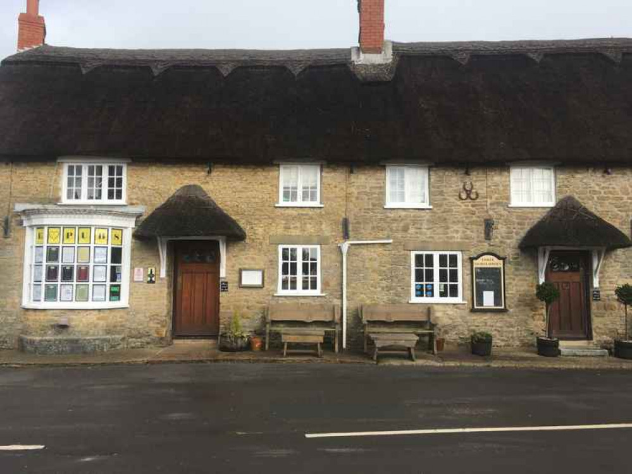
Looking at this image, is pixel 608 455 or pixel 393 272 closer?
pixel 608 455

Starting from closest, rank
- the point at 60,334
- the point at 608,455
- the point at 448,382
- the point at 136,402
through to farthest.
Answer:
the point at 608,455 < the point at 136,402 < the point at 448,382 < the point at 60,334

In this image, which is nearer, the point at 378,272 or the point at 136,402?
the point at 136,402

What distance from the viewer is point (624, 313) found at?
12.4 meters

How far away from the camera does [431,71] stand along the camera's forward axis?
1517 cm

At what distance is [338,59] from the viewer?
15.7 m

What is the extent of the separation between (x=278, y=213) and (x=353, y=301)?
3119mm

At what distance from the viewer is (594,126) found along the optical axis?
42.6 feet

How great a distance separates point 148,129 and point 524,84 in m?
11.2

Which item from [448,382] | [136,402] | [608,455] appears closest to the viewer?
[608,455]

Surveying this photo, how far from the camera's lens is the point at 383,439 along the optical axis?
5.81 meters

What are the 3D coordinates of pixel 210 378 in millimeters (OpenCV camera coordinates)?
(-2075, 2778, 9312)

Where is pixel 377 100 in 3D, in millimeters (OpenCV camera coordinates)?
(1840, -4065, 14070)

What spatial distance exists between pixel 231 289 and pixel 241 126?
451cm

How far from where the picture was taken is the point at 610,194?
12.7m

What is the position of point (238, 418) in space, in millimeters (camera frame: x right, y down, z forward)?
(-1089, 2567, 6691)

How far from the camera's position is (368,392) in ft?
27.0

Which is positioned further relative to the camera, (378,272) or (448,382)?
(378,272)

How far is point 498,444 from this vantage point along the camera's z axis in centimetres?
567

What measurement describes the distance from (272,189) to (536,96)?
836cm

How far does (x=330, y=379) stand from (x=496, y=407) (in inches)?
125

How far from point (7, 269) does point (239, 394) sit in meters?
8.06

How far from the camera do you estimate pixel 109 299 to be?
12.1 m
